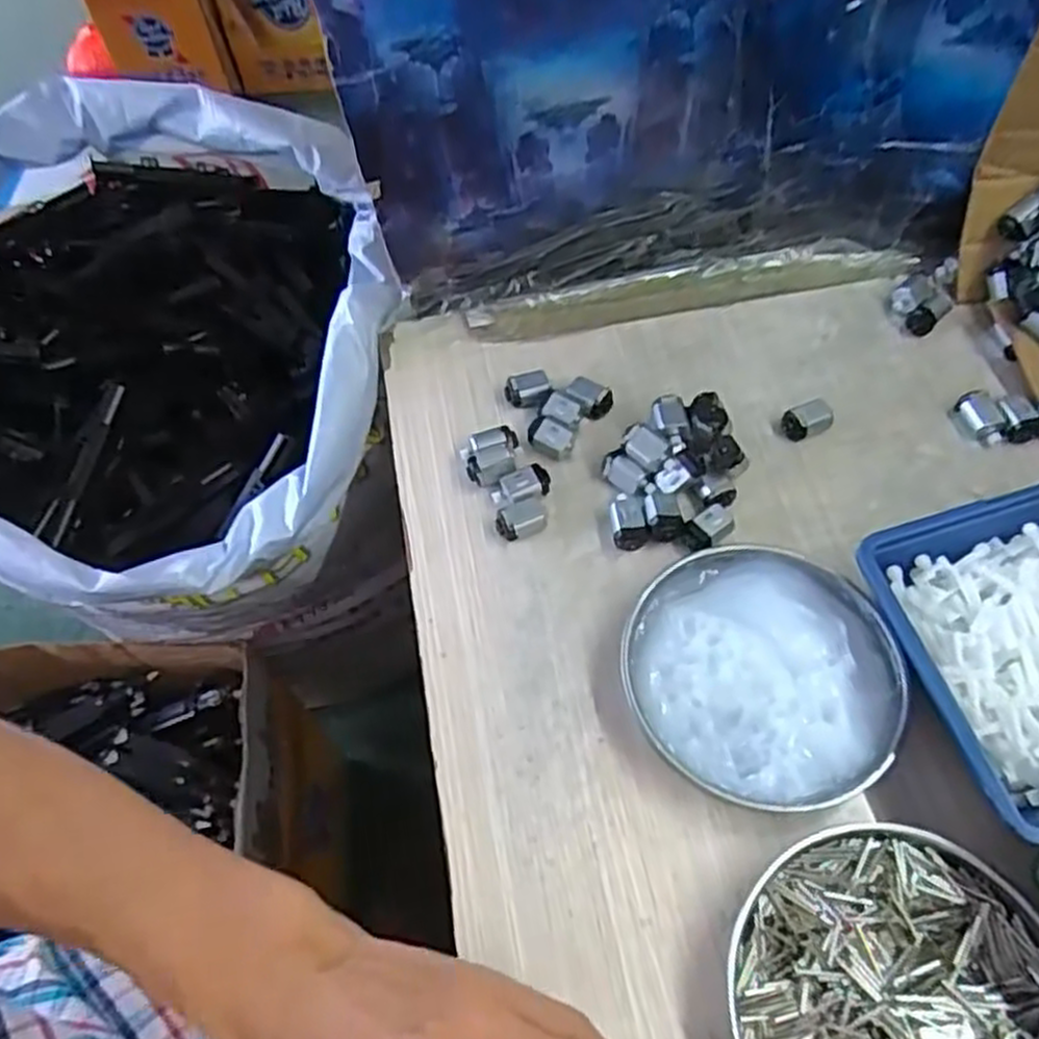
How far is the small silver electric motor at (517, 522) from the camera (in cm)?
45.2
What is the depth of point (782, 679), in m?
0.377
